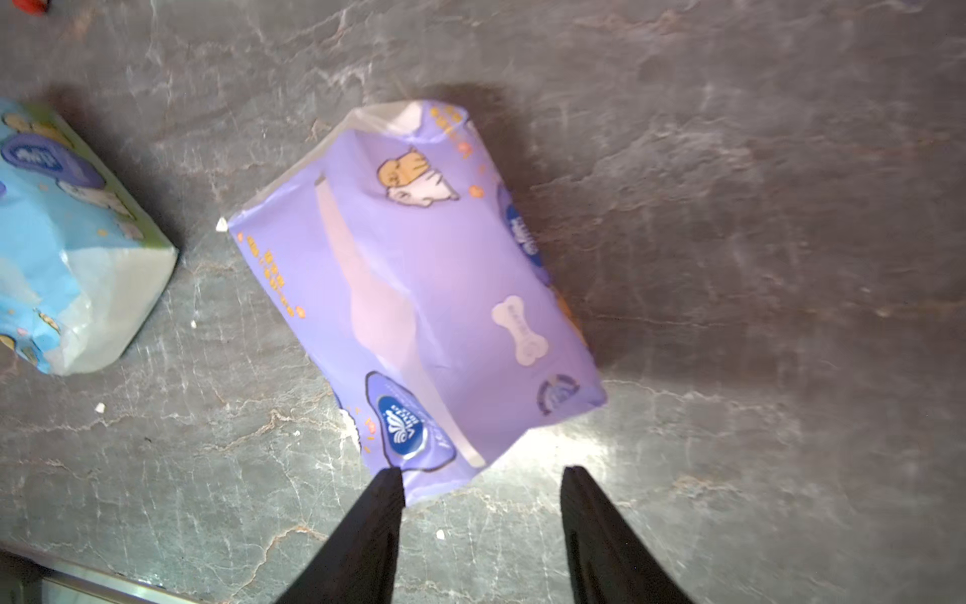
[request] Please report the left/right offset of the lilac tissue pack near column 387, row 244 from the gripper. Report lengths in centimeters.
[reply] Roughly 3.2 centimeters left for the lilac tissue pack near column 387, row 244.
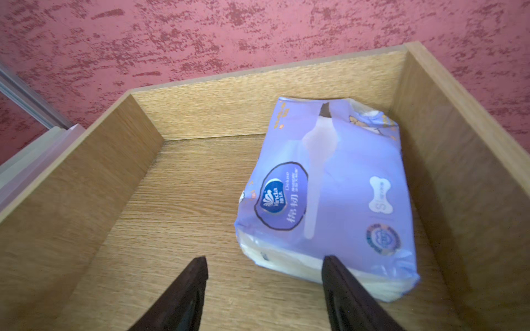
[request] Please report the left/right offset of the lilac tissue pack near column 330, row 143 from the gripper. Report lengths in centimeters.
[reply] Roughly 4.8 centimeters right for the lilac tissue pack near column 330, row 143.
